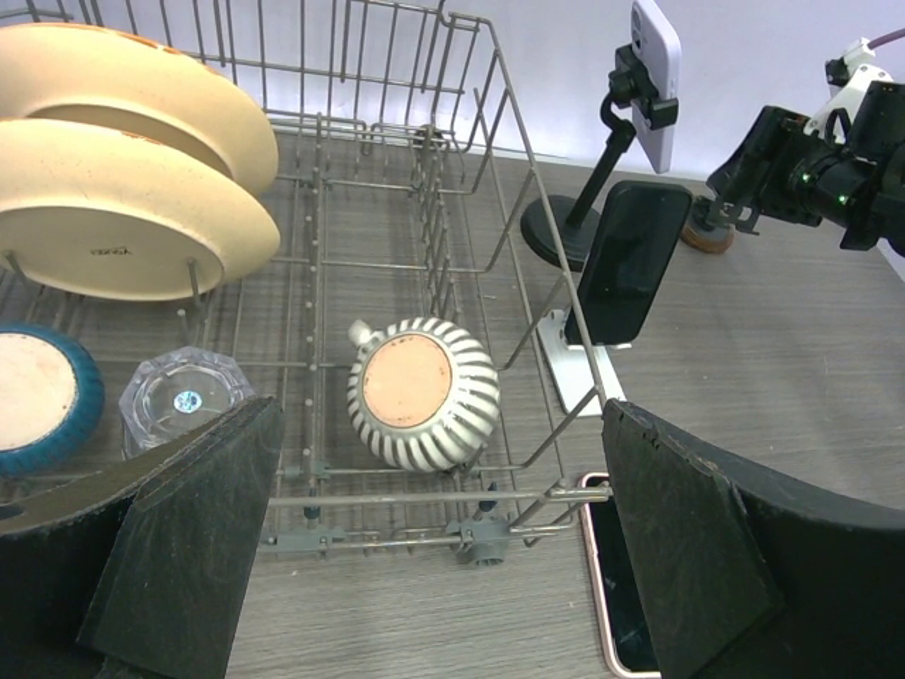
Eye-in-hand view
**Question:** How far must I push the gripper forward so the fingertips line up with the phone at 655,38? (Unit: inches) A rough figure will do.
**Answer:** The forward distance from the fingertips along the approach axis to the phone at 655,38 is 15 in.

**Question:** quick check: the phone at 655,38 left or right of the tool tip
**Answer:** Measured against the claw, the phone at 655,38 lies right.

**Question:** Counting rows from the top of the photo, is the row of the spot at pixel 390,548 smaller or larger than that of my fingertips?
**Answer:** The row number is larger for the spot at pixel 390,548.

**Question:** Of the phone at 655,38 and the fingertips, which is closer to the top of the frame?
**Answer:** The phone at 655,38 is closer to the top edge than the fingertips.

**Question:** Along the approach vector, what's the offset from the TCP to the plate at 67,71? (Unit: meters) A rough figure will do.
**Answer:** For the fingertips to be even with the plate at 67,71, the arm must advance 0.24 m.

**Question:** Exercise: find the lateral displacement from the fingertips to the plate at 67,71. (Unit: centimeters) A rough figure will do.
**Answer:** To be in line with the plate at 67,71, the fingertips should slide 22 cm left.

